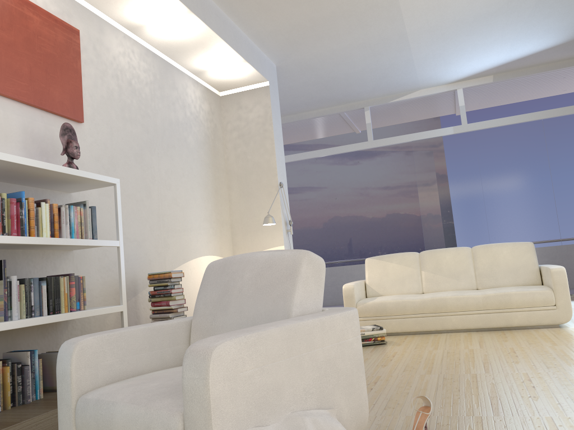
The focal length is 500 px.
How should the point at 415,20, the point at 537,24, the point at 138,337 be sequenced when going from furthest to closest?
the point at 537,24 → the point at 415,20 → the point at 138,337

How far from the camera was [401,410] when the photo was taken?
2.54 m

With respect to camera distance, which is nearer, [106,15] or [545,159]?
[106,15]

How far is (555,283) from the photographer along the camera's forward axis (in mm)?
4685

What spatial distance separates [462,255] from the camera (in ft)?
18.3

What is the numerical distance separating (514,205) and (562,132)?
4.30ft

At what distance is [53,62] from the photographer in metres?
3.80

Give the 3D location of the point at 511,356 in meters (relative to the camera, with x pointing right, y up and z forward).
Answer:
(1.62, -1.02, 3.58)

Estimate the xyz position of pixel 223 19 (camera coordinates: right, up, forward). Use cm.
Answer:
(-67, 209, 531)

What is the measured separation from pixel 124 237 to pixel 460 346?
304 centimetres

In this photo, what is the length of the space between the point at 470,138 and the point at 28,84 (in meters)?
6.61

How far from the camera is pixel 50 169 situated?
3076mm

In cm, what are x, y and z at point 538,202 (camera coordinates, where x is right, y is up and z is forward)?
(387, 19, 765)

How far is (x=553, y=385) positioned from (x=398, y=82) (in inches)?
237

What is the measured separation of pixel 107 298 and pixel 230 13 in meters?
3.26

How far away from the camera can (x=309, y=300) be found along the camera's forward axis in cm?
204

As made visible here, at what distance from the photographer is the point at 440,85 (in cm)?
824

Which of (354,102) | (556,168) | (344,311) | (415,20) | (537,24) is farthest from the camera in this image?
(354,102)

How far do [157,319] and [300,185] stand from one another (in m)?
9.45

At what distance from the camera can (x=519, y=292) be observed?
478 centimetres

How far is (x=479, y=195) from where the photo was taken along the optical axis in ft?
26.1

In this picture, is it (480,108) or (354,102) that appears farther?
(480,108)

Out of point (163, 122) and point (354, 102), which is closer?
point (163, 122)
